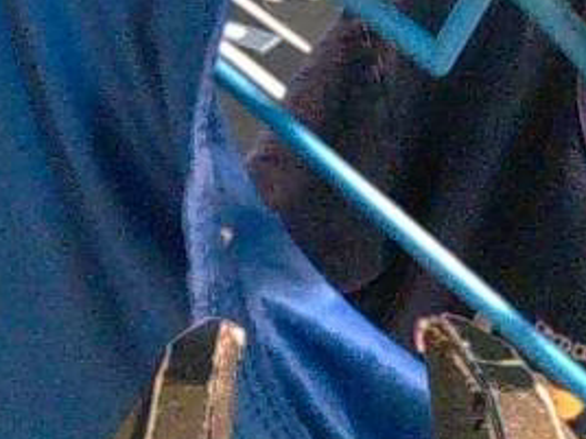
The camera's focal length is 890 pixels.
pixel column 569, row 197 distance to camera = 20 in
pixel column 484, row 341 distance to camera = 4 in
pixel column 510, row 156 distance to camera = 19 in
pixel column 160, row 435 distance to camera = 3 in
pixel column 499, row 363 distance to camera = 4 in
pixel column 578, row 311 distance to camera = 21 in
